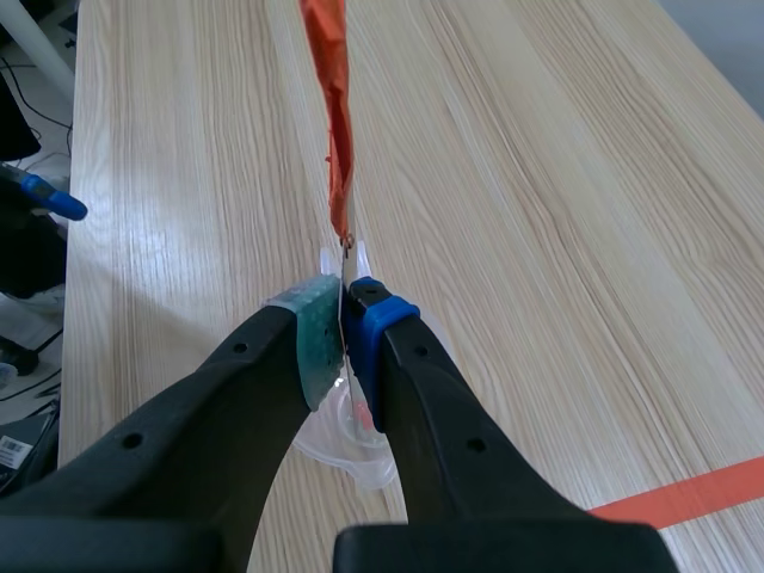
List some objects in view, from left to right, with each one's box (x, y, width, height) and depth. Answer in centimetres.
- clear plastic cup: [294, 241, 157, 248], 30.5 cm
- red tape strip: [590, 457, 174, 72], 27.8 cm

